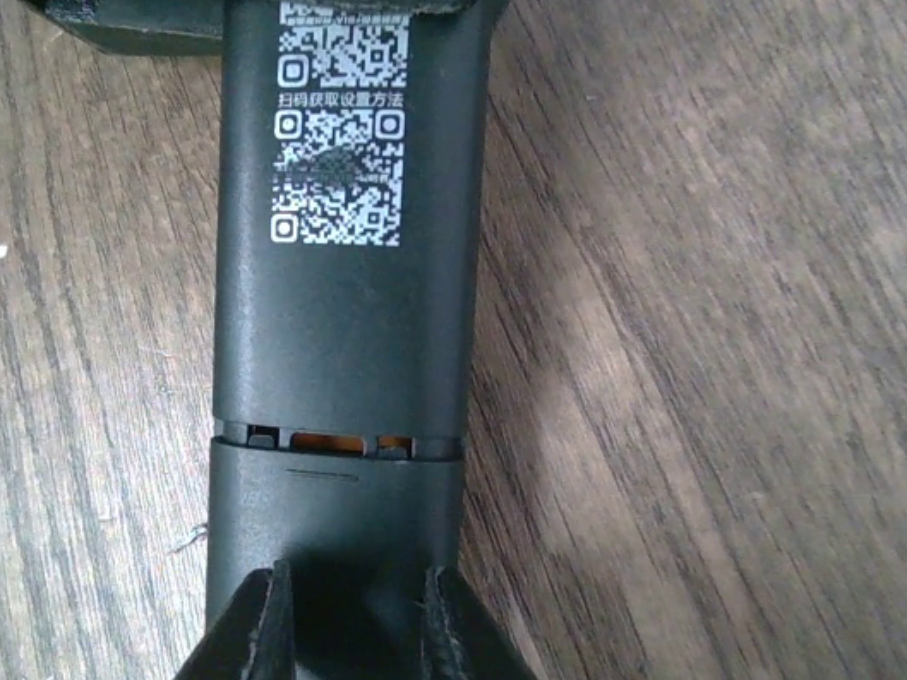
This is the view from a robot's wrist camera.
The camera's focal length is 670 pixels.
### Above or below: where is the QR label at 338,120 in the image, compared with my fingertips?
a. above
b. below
a

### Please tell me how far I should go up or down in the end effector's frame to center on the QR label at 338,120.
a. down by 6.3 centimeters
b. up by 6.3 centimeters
b

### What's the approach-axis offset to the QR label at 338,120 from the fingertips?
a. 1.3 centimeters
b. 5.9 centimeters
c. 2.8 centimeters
c

